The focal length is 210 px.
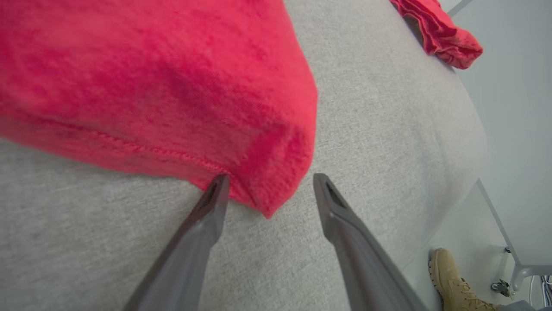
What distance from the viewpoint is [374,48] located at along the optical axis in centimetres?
23.6

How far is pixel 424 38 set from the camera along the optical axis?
0.325 metres

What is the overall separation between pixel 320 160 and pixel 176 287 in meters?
0.112

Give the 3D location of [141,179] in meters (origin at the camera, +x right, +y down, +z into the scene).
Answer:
(-0.059, 0.007, 0.092)

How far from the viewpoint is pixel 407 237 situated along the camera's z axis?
0.597 feet

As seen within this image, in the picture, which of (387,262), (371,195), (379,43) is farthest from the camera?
(379,43)

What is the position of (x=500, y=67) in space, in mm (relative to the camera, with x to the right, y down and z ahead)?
(943, -411, 828)

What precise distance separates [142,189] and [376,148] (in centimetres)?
17.4

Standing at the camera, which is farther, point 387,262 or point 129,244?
point 129,244

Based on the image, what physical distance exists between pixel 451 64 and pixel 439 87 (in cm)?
12.6

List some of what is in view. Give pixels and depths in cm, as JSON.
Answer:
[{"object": "tan boot", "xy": [450, 277], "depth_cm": 65.9}]

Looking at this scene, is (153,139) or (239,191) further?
(239,191)

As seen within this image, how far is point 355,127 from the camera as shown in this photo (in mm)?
176

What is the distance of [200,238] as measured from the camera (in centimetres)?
7.3

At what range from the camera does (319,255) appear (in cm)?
12.9

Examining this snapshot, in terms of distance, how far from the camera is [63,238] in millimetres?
74

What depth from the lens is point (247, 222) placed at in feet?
0.363

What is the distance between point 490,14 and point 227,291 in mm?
1347
